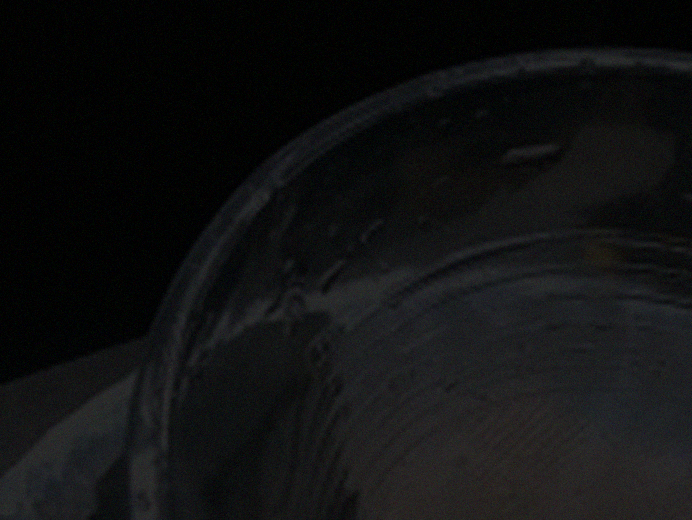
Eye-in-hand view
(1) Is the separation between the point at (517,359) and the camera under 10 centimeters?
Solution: nope
